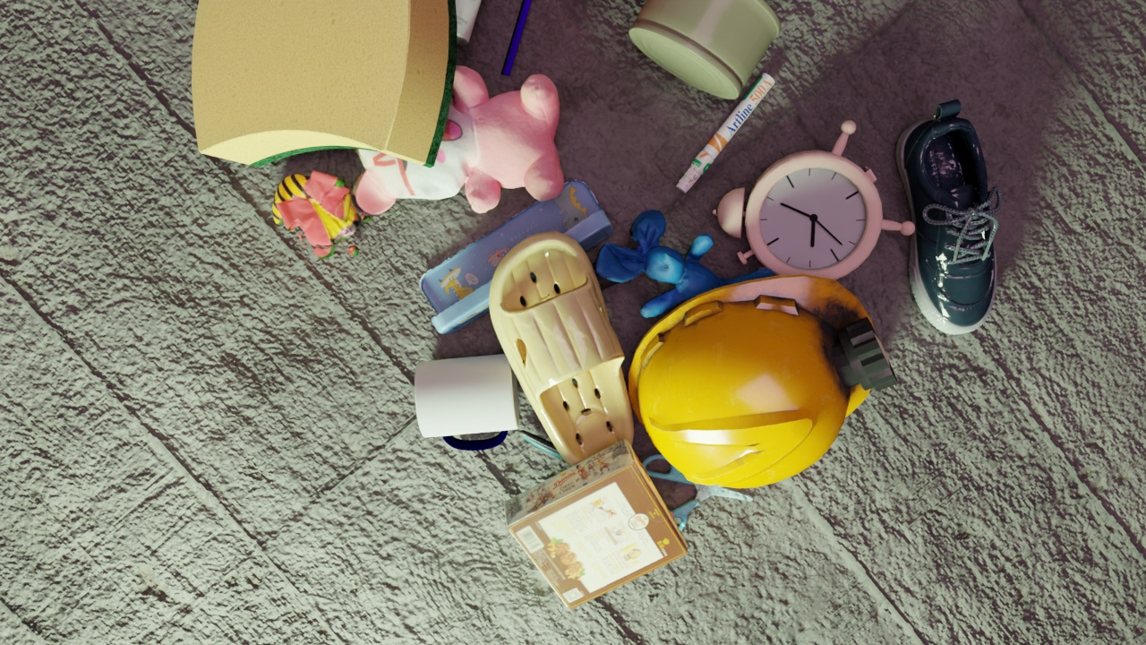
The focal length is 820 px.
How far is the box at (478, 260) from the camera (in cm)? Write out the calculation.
Opposite edges: (431, 306), (599, 203)
True span across the view ≈ 20.3 cm
Span in pixels = √((599 - 431)² + (306 - 203)²) = 197 px
Depth = focal length × true span / span in pixels = 820 × 20.3 / 197 = 84.5 cm
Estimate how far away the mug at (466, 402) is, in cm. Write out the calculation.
Opposite edges: (414, 402), (516, 402)
True span across the view ≈ 10.7 cm
Span in pixels = 516 - 414 = 102 px
Depth = focal length × true span / span in pixels = 820 × 10.7 / 102 = 86.0 cm
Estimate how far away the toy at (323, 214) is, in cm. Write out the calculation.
Opposite edges: (282, 180), (352, 236)
True span across the view ≈ 9.2 cm
Span in pixels = √((352 - 282)² + (236 - 180)²) = 90 px
Depth = focal length × true span / span in pixels = 820 × 9.2 / 90 = 83.8 cm
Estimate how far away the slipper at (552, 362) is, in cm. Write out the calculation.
Opposite edges: (522, 241), (600, 450)
True span across the view ≈ 21.8 cm
Span in pixels = √((600 - 522)² + (450 - 241)²) = 223 px
Depth = focal length × true span / span in pixels = 820 × 21.8 / 223 = 80.2 cm
